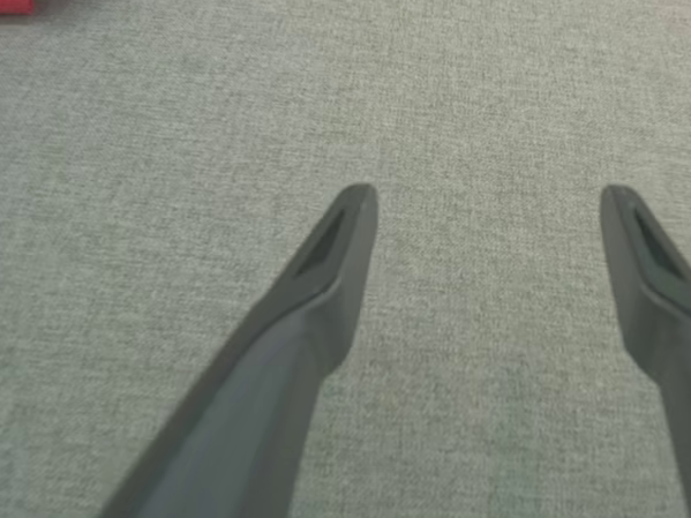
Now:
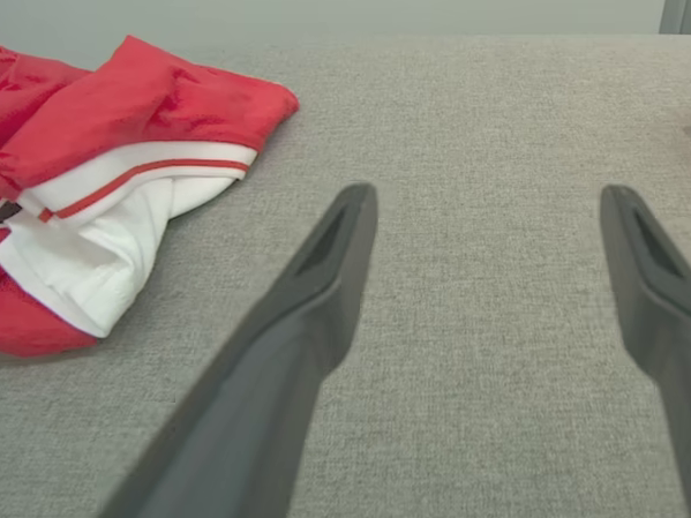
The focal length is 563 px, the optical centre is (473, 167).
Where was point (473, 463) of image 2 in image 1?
[436, 171]
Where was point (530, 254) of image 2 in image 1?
[519, 8]
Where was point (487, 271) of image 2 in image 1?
[472, 16]
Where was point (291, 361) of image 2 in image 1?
on the gripper
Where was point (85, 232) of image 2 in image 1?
out of view
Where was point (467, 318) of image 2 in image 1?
[446, 52]
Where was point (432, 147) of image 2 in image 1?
out of view
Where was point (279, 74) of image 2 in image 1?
out of view
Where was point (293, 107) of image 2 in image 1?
out of view
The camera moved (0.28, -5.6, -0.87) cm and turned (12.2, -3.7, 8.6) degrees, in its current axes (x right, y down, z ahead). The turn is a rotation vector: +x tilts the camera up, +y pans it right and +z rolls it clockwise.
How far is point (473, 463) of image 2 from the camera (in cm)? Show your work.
In image 1: (436, 171)
Lens distortion: small
Without the rotation = (436, 171) rotated by (-12.2, 3.7, -8.6) degrees = (482, 295)
Shift in y = 295 − 463 = -168 px
Pixels from centre = 295 − 167 = 128 px
Depth = (focal length × move down − pixels from centre × move ahead) / shift = (563 × (-5.6) − 128 × (-0.87)) / (-168) = (-3152.8 − (-111.36)) / (-168) = -3041.44 / (-168) = 18.1 cm
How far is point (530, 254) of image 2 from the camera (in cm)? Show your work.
In image 1: (519, 8)
Lens distortion: small
Without the rotation = (519, 8) rotated by (-12.2, 3.7, -8.6) degrees = (539, 123)
Shift in y = 123 − 254 = -131 px
Pixels from centre = 123 − 167 = -44 px
Depth = (focal length × move down − pixels from centre × move ahead) / shift = (563 × (-5.6) − (-44) × (-0.87)) / (-131) = (-3152.8 − 38.28) / (-131) = -3191.08 / (-131) = 24.4 cm
